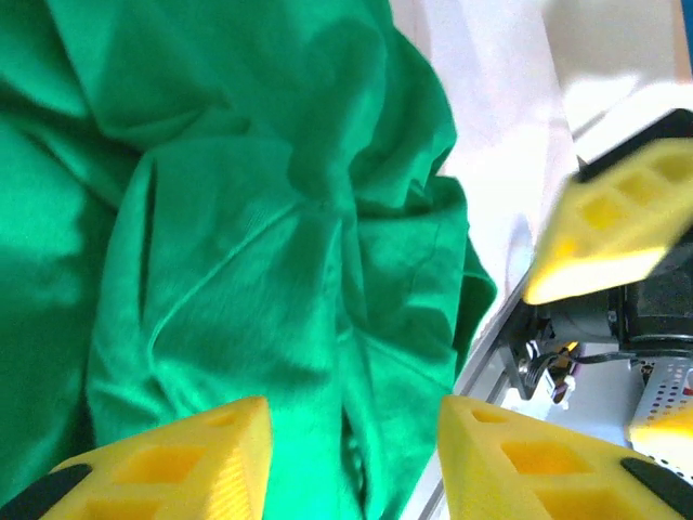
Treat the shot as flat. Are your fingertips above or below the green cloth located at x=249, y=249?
below
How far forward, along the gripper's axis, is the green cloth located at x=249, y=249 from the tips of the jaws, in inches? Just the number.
1.8
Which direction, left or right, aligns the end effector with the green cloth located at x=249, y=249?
left
